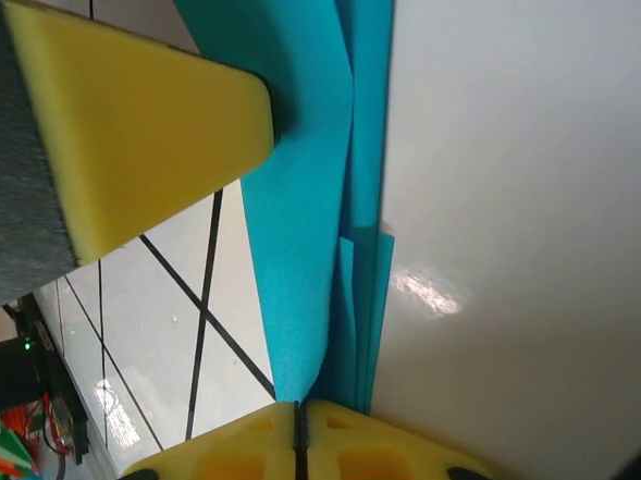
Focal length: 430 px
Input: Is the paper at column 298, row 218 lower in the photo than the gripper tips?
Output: no
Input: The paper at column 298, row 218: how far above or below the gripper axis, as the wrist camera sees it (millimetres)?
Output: 43 up
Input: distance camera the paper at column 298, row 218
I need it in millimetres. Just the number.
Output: 86
